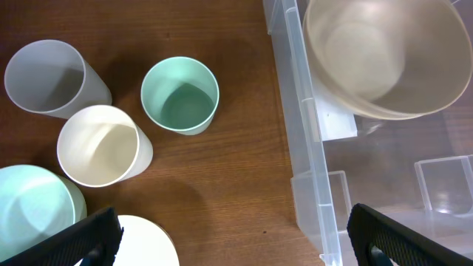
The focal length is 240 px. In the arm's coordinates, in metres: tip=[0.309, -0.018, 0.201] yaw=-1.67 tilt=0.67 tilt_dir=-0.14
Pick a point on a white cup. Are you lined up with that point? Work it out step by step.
White cup: pixel (104, 144)
Going straight down, the gripper lands at: (230, 196)
Offset right in the image ≈ -0.154 m
Offset up in the image ≈ 0.060 m
Image right, in the arm's axes = (cos(yaw), sin(yaw)) = (cos(-1.67), sin(-1.67)) = (-0.099, -0.995)
Image up, in the arm's axes = (-sin(yaw), cos(yaw)) = (0.995, -0.099)
Move = offset right · image right + offset up · image up = -0.154 · (-0.099, -0.995) + 0.060 · (0.995, -0.099) = (0.075, 0.147) m
New position = tip + move = (0.309, -0.018) + (0.075, 0.147) = (0.384, 0.129) m
Distance to move = √(0.075² + 0.147²) = 0.165 m
Lined up (within 0.02 m)? 0.165 ≥ 0.02, so no
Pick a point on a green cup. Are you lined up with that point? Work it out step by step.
Green cup: pixel (179, 87)
Going straight down, the gripper lands at: (230, 196)
Offset right in the image ≈ -0.064 m
Offset up in the image ≈ 0.131 m
Image right, in the arm's axes = (cos(yaw), sin(yaw)) = (cos(-1.67), sin(-1.67)) = (-0.099, -0.995)
Image up, in the arm's axes = (-sin(yaw), cos(yaw)) = (0.995, -0.099)
Move = offset right · image right + offset up · image up = -0.064 · (-0.099, -0.995) + 0.131 · (0.995, -0.099) = (0.137, 0.051) m
New position = tip + move = (0.309, -0.018) + (0.137, 0.051) = (0.446, 0.033) m
Distance to move = √(0.137² + 0.051²) = 0.146 m
Lined up (within 0.02 m)? 0.146 ≥ 0.02, so no
